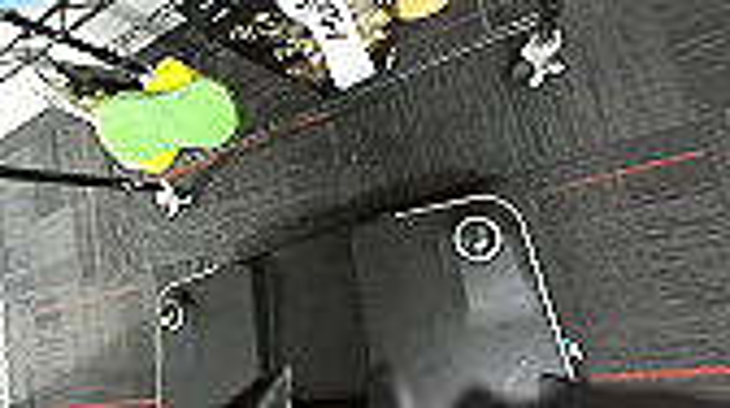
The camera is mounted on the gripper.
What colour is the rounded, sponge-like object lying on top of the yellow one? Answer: It is light green.
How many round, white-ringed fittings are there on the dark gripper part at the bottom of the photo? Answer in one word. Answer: Two
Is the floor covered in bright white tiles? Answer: No, the floor is dark grey with thin red lines.
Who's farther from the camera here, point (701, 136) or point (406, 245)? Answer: point (701, 136)
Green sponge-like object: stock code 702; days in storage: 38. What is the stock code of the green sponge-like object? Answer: Stock code 702.
